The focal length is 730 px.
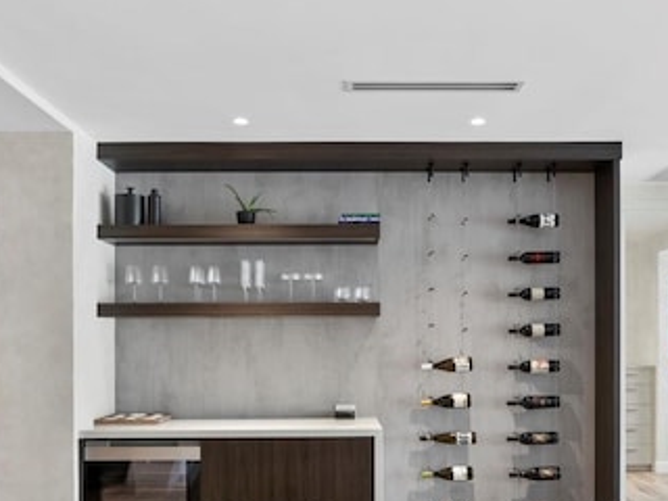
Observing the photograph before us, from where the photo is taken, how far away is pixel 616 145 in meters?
4.14

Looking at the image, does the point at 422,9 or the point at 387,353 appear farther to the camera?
the point at 387,353

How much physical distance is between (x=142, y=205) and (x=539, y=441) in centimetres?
269

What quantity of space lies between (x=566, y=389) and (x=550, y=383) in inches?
4.4

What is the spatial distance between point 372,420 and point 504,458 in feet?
3.01

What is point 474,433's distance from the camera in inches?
169

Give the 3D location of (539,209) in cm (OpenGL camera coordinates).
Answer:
(126, 24, -449)

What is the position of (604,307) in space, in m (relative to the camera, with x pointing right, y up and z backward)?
(1.58, -0.34, -4.23)

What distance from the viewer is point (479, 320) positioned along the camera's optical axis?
440 centimetres

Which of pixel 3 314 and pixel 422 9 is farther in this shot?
pixel 3 314

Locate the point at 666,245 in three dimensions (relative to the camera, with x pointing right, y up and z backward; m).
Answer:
(3.48, 0.04, -7.61)

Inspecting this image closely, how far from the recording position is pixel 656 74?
3109mm

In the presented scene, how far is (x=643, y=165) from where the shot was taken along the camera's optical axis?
4649mm

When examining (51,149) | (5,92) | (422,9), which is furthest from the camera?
(51,149)

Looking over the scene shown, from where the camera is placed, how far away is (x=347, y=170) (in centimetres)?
440

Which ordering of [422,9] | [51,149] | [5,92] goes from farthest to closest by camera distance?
[51,149]
[5,92]
[422,9]

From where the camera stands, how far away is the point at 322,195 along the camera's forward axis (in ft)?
14.7

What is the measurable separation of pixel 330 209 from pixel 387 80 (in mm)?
1377

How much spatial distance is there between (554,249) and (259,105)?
2030 millimetres

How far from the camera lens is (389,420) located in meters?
4.30

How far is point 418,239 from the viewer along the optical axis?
447 cm

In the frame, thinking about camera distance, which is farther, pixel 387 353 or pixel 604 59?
pixel 387 353

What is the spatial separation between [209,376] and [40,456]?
105 centimetres
